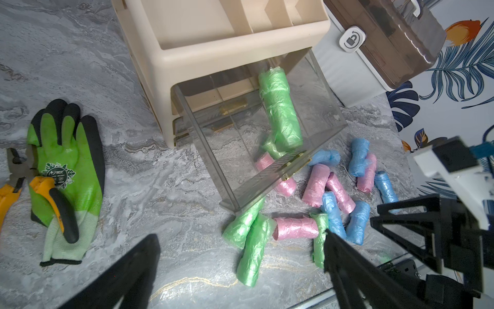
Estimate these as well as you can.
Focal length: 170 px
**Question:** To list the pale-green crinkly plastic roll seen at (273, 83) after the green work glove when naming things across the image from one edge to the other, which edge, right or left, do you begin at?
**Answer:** Left

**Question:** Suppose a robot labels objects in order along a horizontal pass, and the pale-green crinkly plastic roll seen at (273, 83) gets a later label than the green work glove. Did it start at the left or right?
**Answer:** Left

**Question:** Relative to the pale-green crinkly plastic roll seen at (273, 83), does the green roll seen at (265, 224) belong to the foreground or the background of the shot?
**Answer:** The background

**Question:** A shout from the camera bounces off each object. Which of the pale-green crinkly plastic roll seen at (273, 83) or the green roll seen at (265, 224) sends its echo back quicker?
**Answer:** The pale-green crinkly plastic roll

